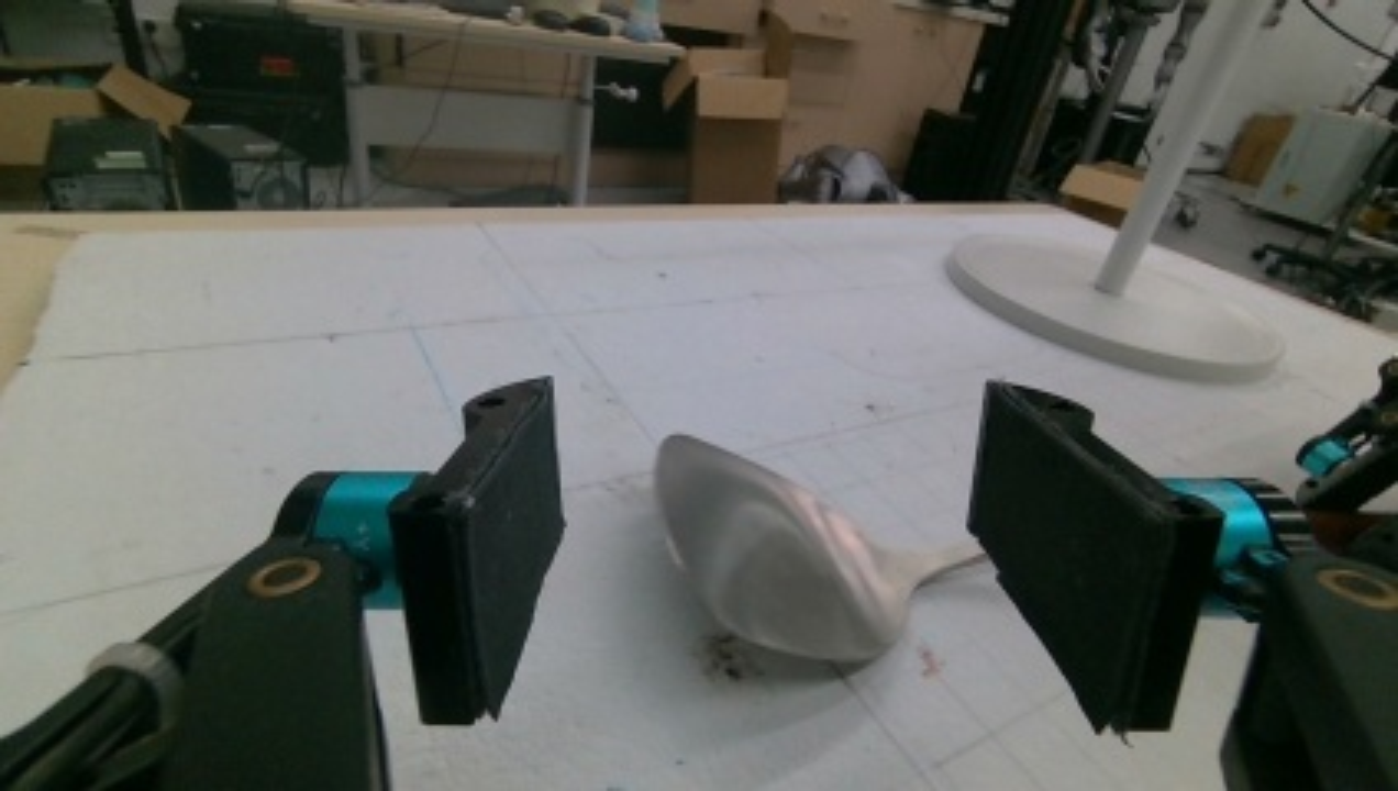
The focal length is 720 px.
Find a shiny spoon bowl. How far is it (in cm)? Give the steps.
Location: (802, 585)
Opposite edges: (768, 648), (822, 503)
Apparent size = sqrt((822 - 768)^2 + (648 - 503)^2) = 155 px
Physical size ≈ 4.2 cm
Depth = focal length * physical size / apparent size = 720 * 4.2 / 155 = 19.5 cm
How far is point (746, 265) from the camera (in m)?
0.451
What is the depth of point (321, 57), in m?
2.290
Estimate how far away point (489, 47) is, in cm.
205.4
